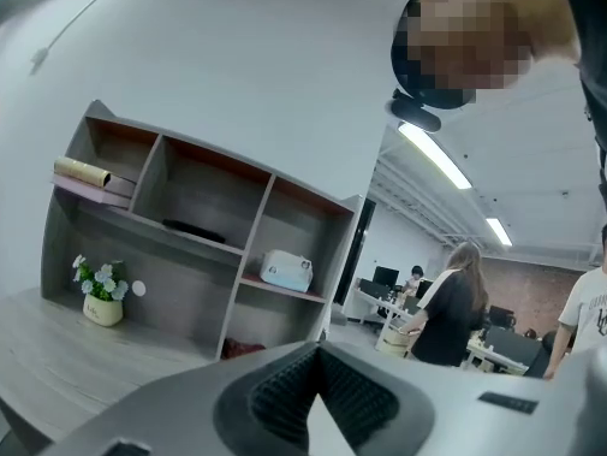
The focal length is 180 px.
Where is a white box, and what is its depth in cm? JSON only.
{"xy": [285, 268], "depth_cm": 48.6}
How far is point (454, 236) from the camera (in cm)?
394.9
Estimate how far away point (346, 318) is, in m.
3.47
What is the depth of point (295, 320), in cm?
60.2
